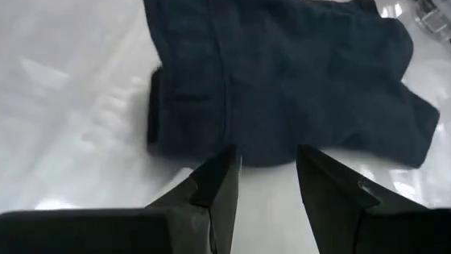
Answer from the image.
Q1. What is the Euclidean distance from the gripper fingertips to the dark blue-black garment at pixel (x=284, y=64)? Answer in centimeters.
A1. 14.4 centimeters

